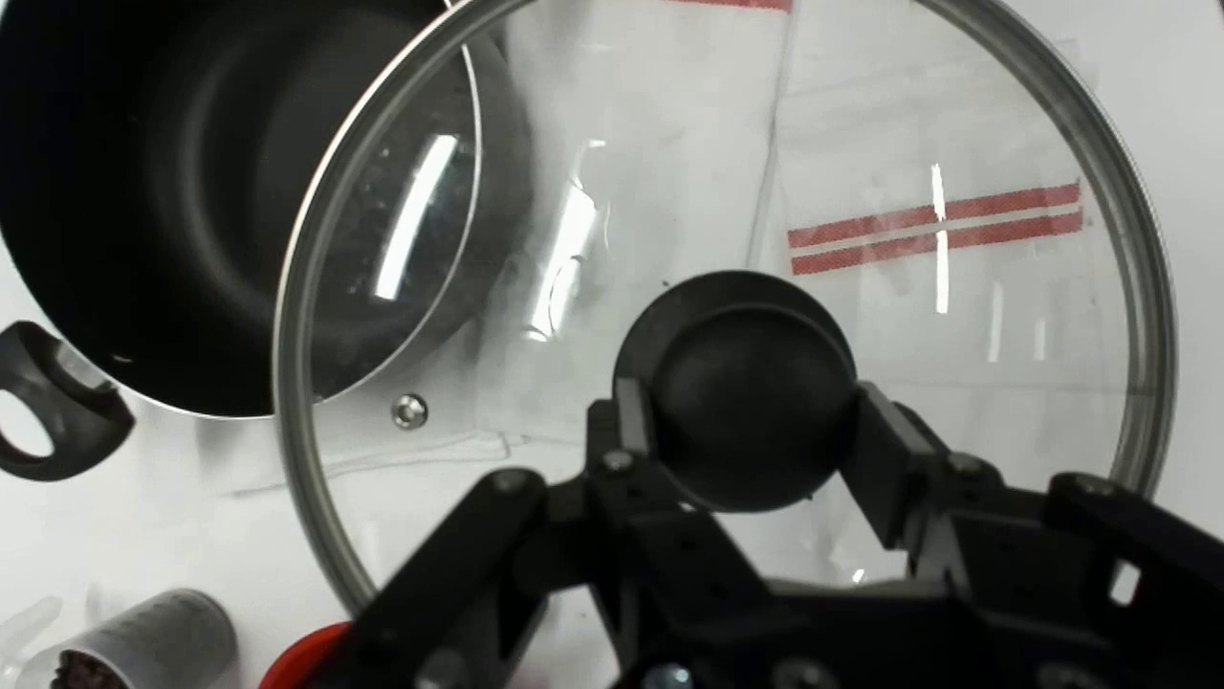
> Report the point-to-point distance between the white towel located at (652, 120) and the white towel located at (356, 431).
The distance is about 25.5 cm.
